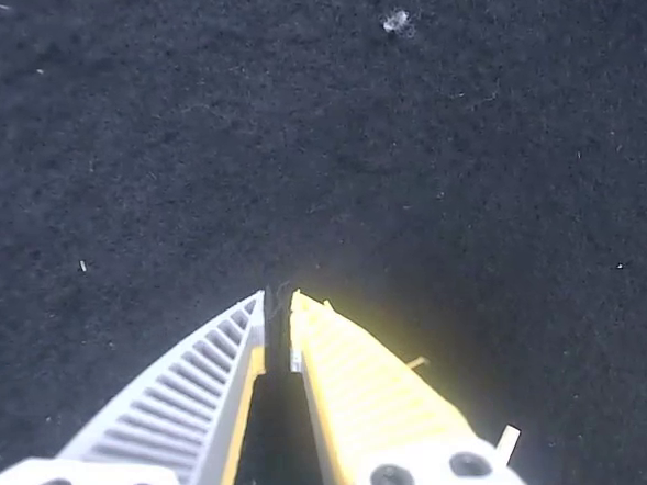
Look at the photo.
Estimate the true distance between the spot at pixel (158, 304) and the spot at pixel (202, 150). Best guess: 5 cm.
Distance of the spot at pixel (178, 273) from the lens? Close to 14 cm.
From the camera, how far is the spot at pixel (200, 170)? I'd say 15 cm.
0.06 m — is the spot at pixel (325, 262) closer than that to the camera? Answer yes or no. No
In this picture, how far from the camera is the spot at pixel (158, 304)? Maybe 14 cm.
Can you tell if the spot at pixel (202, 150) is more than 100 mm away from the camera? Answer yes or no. Yes
